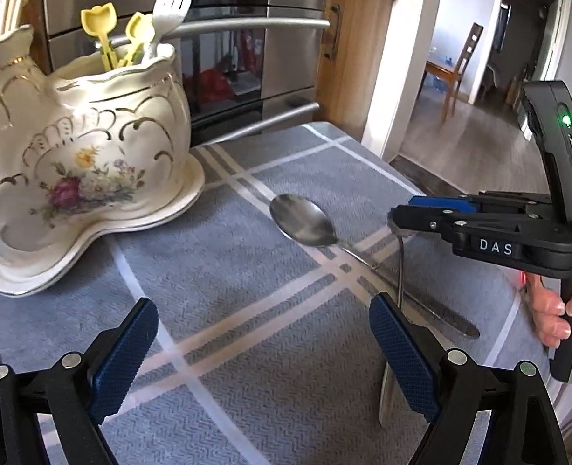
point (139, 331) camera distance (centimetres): 9.1
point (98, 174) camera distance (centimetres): 12.4
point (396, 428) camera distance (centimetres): 11.9
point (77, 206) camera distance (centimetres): 12.9
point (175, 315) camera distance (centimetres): 15.1
